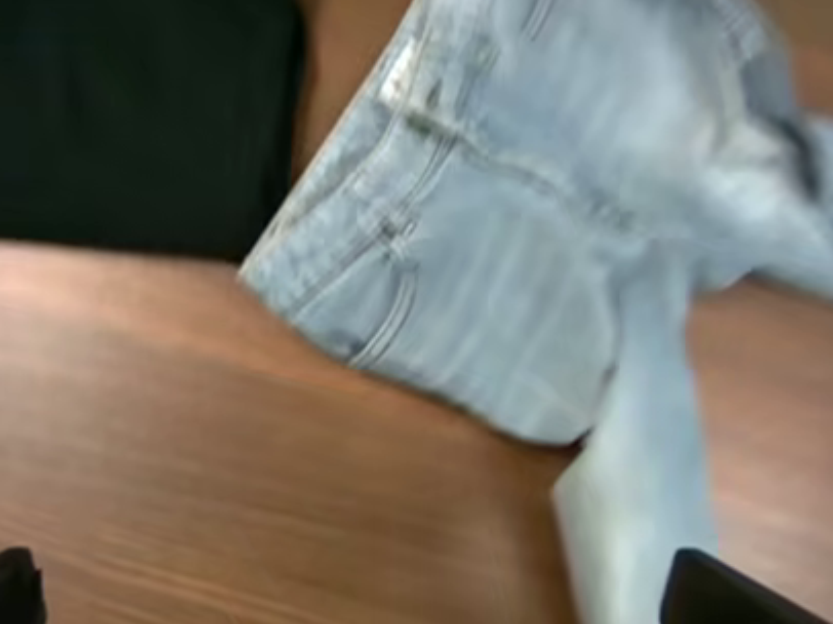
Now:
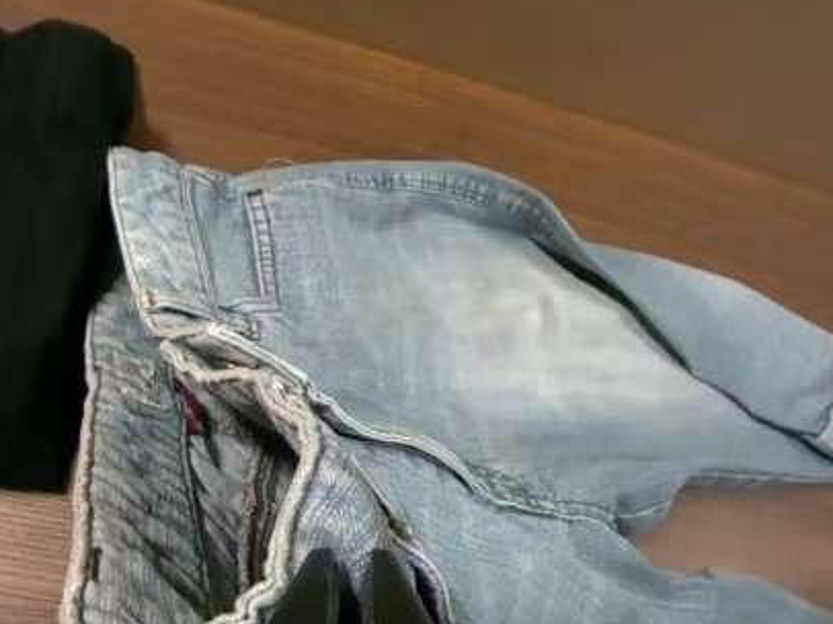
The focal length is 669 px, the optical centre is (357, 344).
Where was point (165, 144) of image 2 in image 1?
[320, 9]
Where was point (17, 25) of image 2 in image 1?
out of view
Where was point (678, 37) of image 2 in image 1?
out of view
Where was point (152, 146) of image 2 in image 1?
[310, 11]
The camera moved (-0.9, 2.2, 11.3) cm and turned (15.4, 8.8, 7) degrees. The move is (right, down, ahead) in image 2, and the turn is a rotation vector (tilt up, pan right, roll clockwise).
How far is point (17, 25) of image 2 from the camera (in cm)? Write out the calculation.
Same point in image 1: out of view, so can't triangulate
Estimated depth ≈ 40.6 cm
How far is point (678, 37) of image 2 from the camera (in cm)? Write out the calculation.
Same point in image 1: out of view, so can't triangulate
Estimated depth ≈ 42.7 cm
